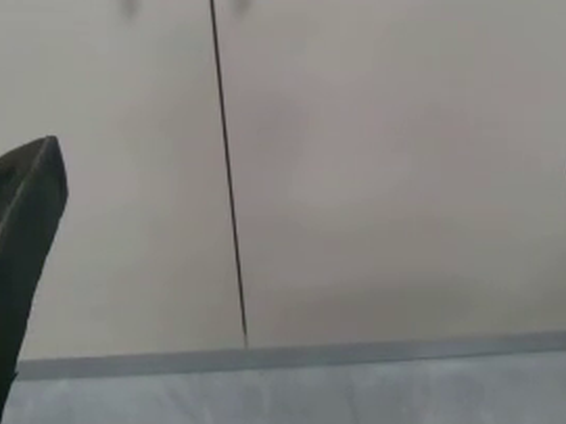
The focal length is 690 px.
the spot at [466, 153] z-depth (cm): 57.1
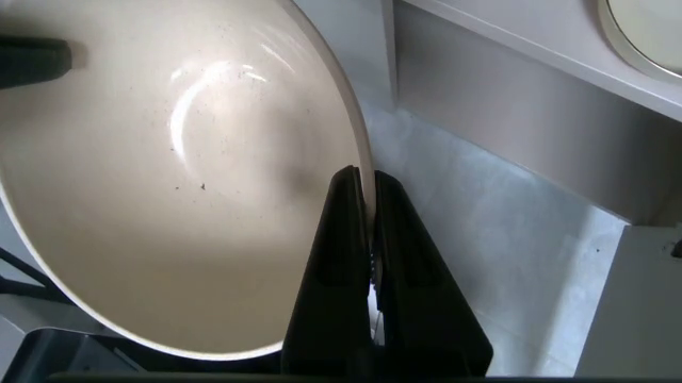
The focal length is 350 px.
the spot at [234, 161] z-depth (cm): 19.4
